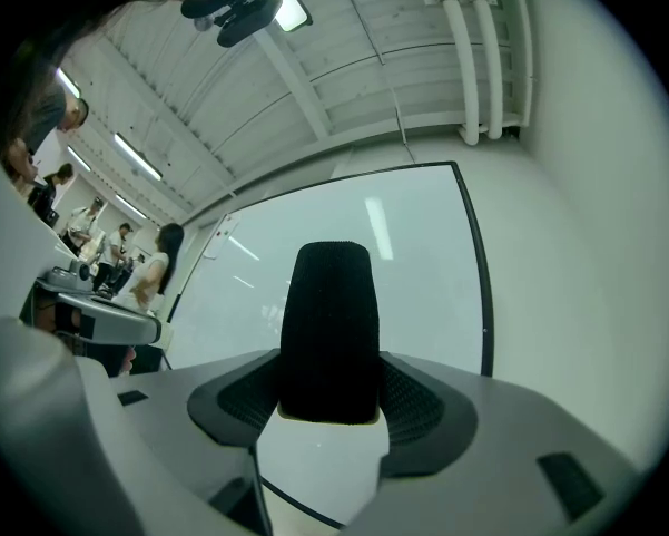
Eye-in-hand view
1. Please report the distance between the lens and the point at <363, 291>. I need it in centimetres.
About 10.3 cm.
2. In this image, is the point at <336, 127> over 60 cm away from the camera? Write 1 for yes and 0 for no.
1
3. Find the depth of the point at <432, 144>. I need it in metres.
About 1.017 m.
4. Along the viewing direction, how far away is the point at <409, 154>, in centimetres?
About 105.4 cm.
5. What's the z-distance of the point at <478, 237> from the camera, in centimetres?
About 27.6 cm.
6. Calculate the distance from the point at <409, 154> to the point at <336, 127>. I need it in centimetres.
About 73.6 cm.
